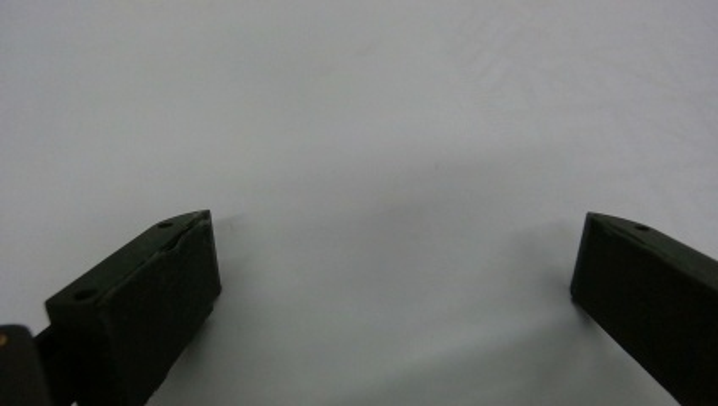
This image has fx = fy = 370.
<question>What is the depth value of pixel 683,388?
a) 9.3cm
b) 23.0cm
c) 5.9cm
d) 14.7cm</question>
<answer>c</answer>
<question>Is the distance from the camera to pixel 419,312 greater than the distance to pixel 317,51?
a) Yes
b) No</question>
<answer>b</answer>
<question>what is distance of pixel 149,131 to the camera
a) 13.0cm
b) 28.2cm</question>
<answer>a</answer>
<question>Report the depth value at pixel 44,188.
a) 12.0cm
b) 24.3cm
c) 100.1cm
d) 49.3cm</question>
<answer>a</answer>
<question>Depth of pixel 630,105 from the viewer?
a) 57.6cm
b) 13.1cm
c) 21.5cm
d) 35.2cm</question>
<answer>b</answer>
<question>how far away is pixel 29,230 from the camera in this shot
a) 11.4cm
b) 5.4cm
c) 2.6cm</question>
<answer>a</answer>
